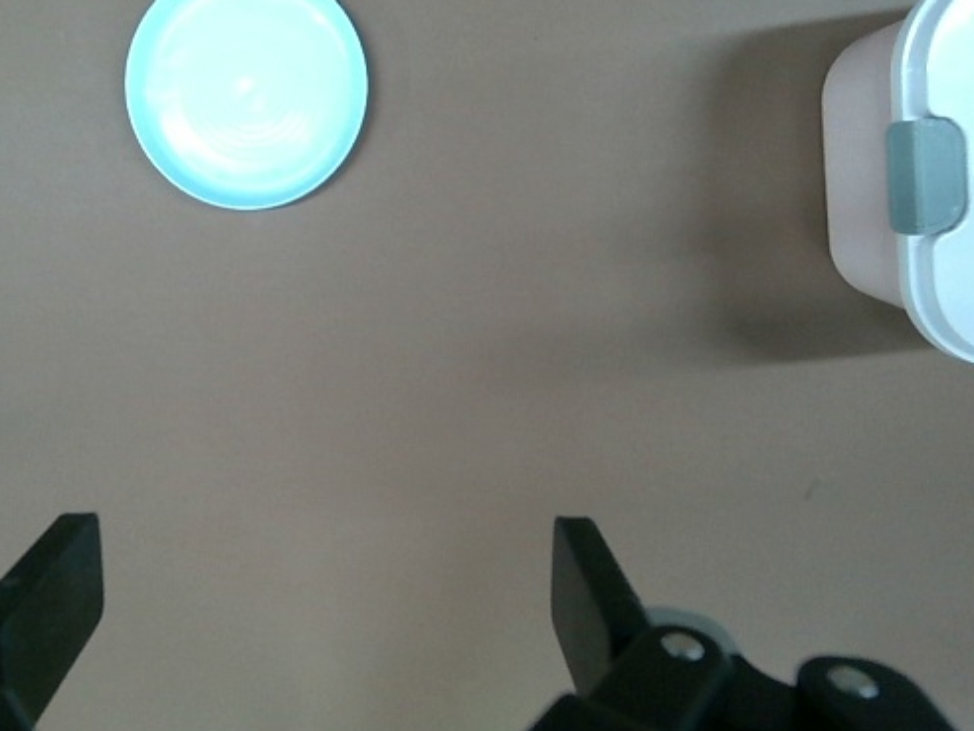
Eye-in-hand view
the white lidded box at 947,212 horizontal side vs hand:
Right
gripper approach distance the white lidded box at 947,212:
0.274 m
